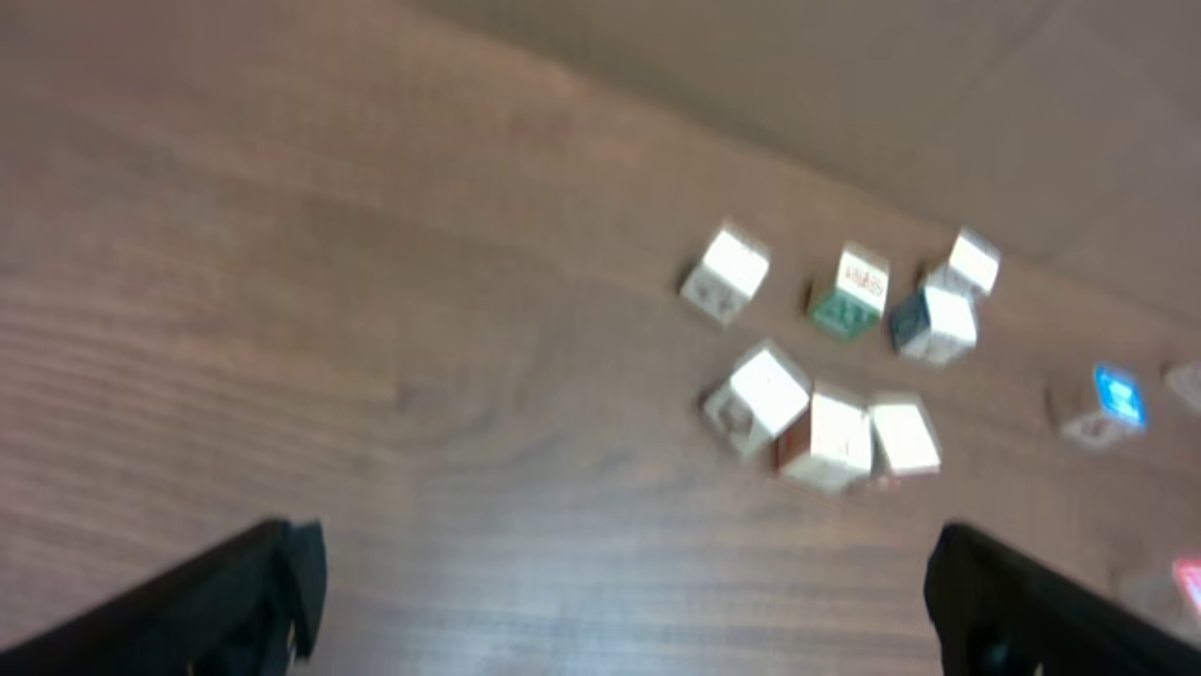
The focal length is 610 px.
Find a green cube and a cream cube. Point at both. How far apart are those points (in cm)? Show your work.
Green cube: at (849, 297), depth ~ 32.2 cm
Cream cube: at (723, 282), depth ~ 29.9 cm
Gap in the image plane ~ 7.1 cm
Depth gap = 32.2 - 29.9 = 2.3 cm
Distance = sqrt(gap in the image plane**2 + depth gap**2) = sqrt(7.1**2 + 2.3**2) = 7.5 cm
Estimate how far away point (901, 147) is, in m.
0.41
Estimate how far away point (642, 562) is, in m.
0.24
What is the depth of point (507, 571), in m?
0.22
